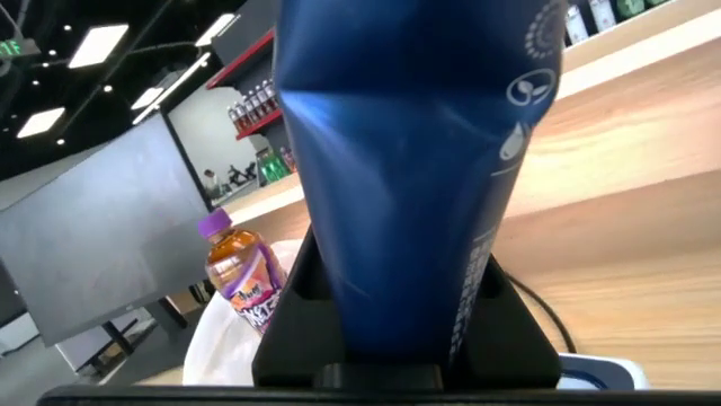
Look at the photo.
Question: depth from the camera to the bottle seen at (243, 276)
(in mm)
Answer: approximately 337 millimetres

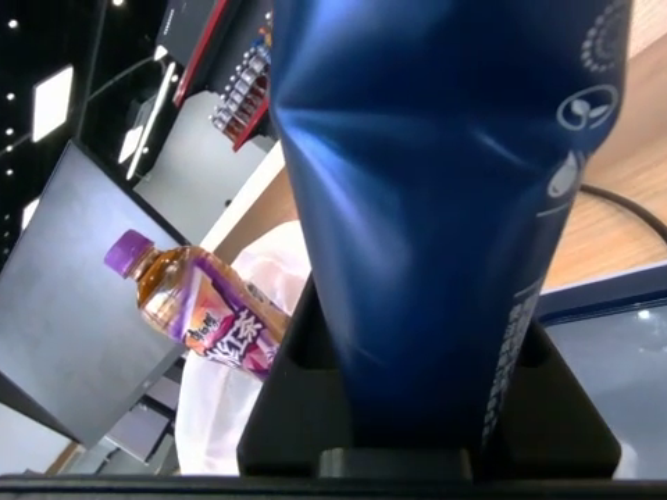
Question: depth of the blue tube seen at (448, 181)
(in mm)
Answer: approximately 44 millimetres

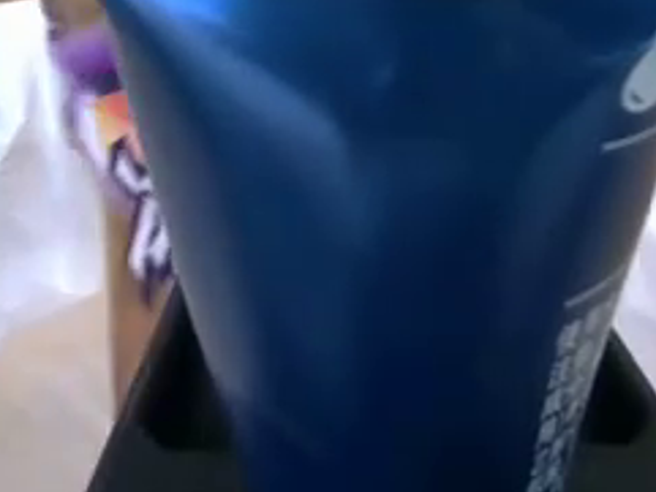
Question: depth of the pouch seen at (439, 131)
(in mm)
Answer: approximately 46 millimetres

